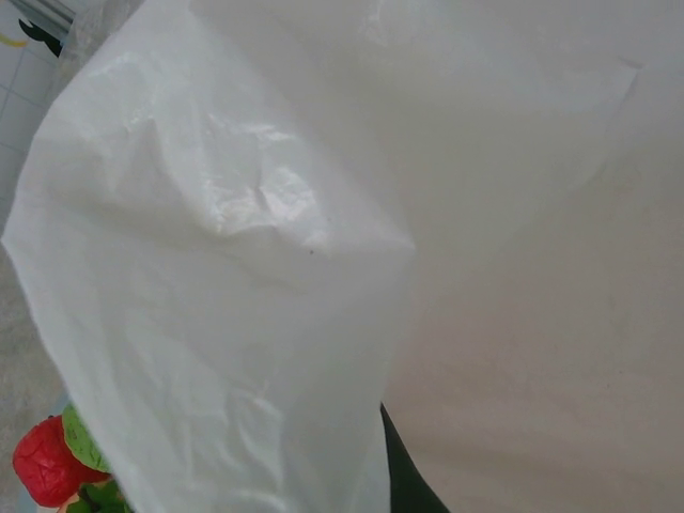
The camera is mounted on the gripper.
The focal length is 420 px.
Q: What distance is point (525, 288) from the camera at in centimetres? Roughly is fine. Number only.
A: 21
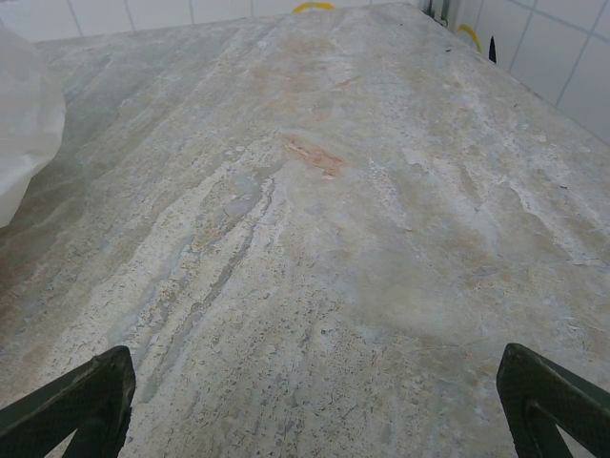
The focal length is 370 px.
Q: What distance is point (377, 359) from the camera at in centimetres? Roughly is fine. Number only.
A: 14
